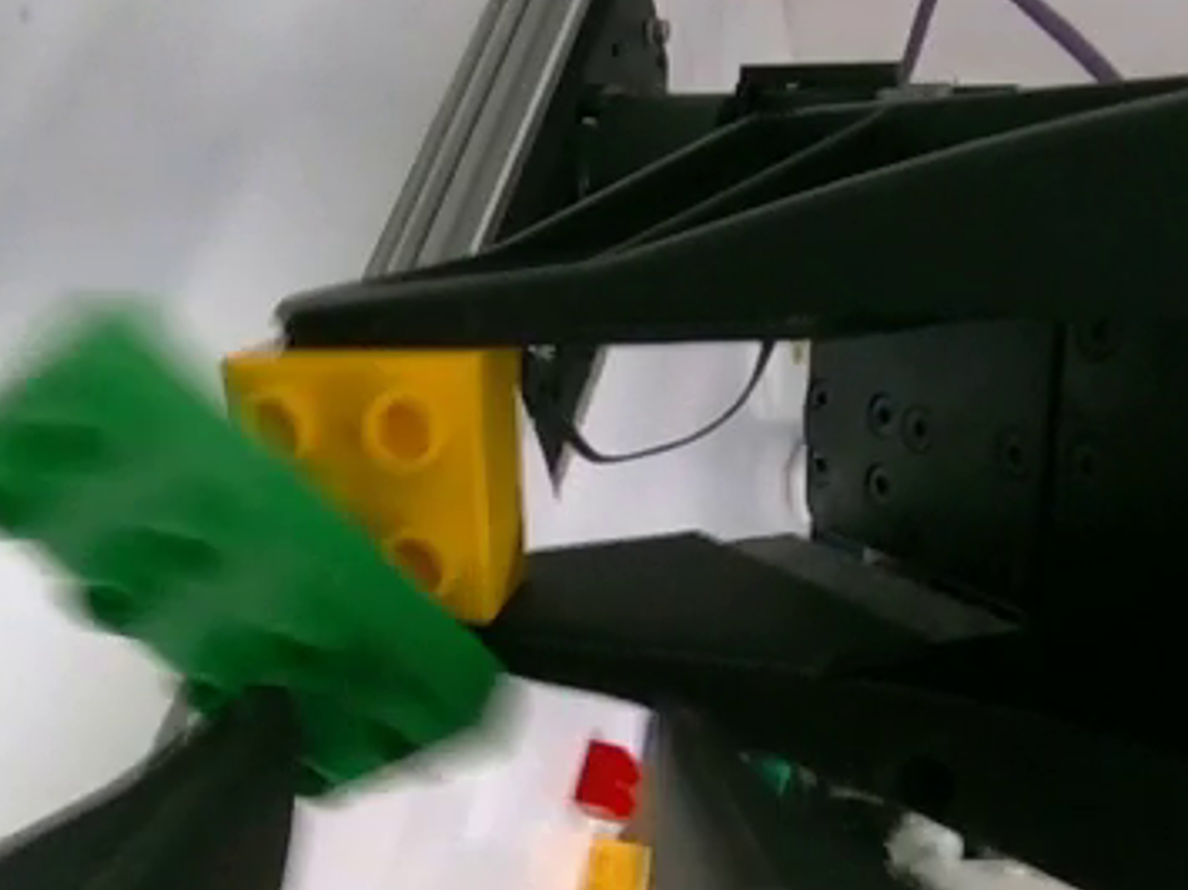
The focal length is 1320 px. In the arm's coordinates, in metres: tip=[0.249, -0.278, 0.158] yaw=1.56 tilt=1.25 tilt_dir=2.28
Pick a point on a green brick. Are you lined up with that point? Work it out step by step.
Green brick: at (209, 550)
Where the gripper would land, going straight down: (455, 724)
Offset right in the image ≈ -0.012 m
Offset up in the image ≈ 0.020 m
Image right, in the arm's axes = (cos(yaw), sin(yaw)) = (cos(1.56), sin(1.56)) = (0.011, 1.000)
Image up, in the arm's axes = (-sin(yaw), cos(yaw)) = (-1.000, 0.011)
Move = offset right × image right + offset up × image up = -0.012 × (0.011, 1.000) + 0.020 × (-1.000, 0.011) = (-0.020, -0.012) m
New position = tip + move = (0.249, -0.278) + (-0.020, -0.012) = (0.229, -0.290) m
Distance to move = √((-0.020)² + (-0.012)²) = 0.023 m
Lined up (within 0.02 m)? 0.023 ≥ 0.02, so no
